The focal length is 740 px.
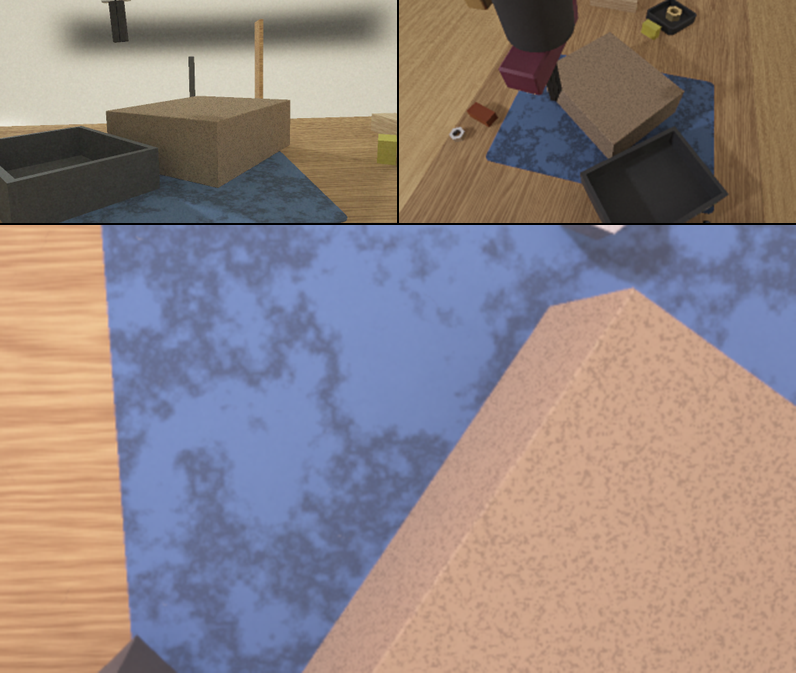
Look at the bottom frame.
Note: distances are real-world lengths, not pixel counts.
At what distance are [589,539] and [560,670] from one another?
0.153ft

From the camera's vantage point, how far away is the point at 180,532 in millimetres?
314

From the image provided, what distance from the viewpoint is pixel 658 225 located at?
0.335m

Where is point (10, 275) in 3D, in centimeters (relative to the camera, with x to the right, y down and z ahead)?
(-16.2, -7.2, 29.2)

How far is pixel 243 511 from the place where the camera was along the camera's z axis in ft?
1.042

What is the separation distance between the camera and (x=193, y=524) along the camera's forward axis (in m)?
0.314

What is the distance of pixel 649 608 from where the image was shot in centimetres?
26.9

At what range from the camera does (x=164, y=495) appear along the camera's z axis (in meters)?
0.311

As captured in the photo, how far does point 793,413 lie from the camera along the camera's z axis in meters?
0.270

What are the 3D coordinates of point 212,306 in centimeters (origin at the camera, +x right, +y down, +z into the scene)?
(-7.9, -6.1, 30.6)

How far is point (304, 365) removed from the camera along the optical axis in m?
0.315

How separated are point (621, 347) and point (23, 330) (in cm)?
23.6

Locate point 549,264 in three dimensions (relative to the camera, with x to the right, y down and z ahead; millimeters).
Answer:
(66, -81, 329)

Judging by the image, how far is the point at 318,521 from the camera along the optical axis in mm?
324
